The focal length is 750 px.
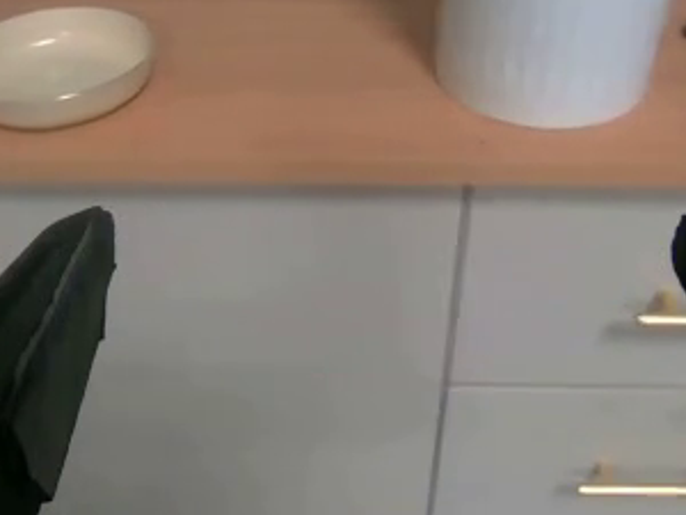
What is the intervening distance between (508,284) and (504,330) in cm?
4.9

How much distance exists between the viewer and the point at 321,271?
0.50m

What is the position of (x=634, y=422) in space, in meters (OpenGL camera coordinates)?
(0.243, -0.137, -0.620)

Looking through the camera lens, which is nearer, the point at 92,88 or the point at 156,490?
the point at 92,88

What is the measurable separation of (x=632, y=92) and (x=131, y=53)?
326 millimetres

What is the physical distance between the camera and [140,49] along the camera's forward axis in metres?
0.50

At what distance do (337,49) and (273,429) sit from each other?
32.0 centimetres

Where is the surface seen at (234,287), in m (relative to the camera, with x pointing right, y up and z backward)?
(-0.074, -0.020, -0.511)

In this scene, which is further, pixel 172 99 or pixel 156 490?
pixel 156 490

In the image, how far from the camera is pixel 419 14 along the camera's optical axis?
22.18 inches

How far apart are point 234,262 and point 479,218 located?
0.529 ft

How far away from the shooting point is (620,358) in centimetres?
56.0

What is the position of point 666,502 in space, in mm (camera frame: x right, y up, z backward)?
(310, -234, -712)

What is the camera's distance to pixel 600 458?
2.169 ft

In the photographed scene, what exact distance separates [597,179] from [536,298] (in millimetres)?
116

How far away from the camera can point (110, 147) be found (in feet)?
1.43

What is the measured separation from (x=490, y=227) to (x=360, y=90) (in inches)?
4.75

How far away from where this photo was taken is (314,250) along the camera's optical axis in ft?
1.58

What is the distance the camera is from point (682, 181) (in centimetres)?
42.3

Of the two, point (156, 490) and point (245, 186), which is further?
point (156, 490)

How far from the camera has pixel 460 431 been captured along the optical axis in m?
0.63
